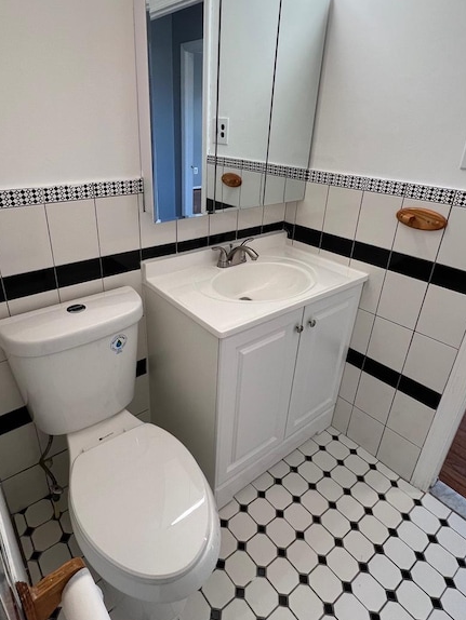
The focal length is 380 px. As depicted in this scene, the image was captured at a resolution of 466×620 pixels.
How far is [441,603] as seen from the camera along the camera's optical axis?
1358 mm

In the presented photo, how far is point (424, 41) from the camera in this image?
122 centimetres

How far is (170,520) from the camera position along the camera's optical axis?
1.03 metres

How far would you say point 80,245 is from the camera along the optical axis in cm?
121

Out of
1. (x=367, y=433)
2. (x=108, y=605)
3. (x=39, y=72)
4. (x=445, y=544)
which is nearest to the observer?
(x=39, y=72)

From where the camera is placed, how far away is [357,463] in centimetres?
181

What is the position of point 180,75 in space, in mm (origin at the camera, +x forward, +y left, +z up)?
(1173, 175, 763)

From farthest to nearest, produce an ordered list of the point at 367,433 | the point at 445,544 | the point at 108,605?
the point at 367,433, the point at 445,544, the point at 108,605

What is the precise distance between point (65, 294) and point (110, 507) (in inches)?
26.0

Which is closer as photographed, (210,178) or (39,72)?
(39,72)

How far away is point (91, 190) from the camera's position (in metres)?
1.17

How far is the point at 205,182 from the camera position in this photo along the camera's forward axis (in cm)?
140

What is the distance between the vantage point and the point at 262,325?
126 cm

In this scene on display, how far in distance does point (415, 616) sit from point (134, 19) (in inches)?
79.5

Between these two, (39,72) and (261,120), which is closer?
(39,72)

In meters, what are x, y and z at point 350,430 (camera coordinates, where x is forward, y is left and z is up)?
(1.91, -0.54, -0.56)

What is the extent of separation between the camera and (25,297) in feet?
3.81

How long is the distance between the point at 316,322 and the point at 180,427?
26.5 inches

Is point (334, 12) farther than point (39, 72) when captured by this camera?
Yes

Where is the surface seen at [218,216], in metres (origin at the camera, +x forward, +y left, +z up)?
(1.56, 0.07, 0.39)

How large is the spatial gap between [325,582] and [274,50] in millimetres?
1863

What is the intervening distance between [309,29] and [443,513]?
6.34ft

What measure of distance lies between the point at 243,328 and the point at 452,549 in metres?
1.14
